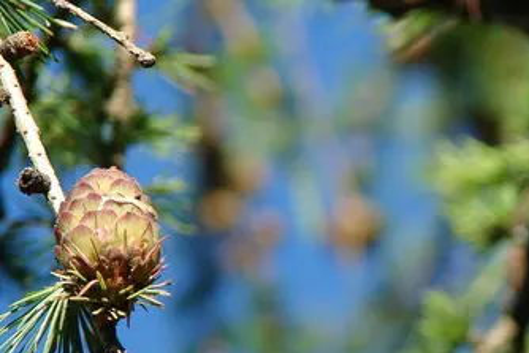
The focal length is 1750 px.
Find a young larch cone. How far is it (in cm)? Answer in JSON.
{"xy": [108, 238], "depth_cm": 36.8}
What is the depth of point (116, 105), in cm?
52.9
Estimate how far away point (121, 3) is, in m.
0.530
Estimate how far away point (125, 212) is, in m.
0.372
